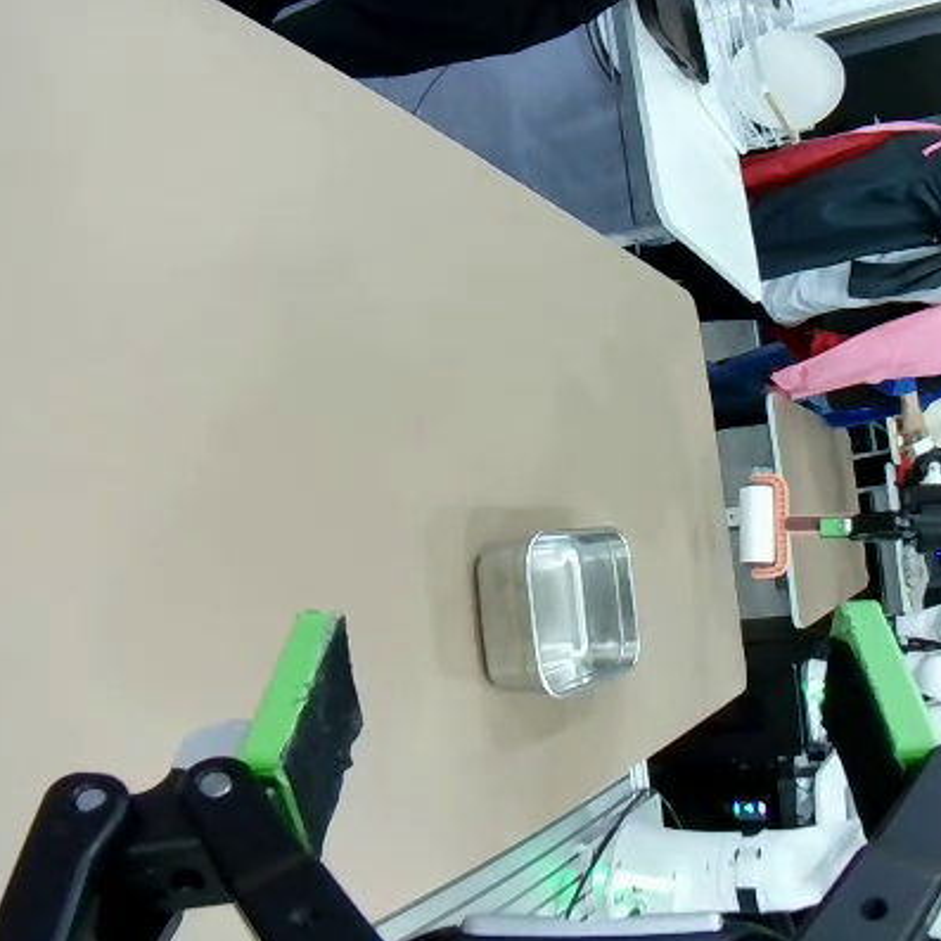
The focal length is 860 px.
Prompt: Is the pan small enough across to fit a 8 centimetres opening?
Response: No.

Prompt: Give me the range from the camera to the pan. Answer in cm. Number only.
Response: 67.2

Prompt: How far from the camera would you say the table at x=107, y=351 is? Answer in cm. Number only.
Response: 38.9

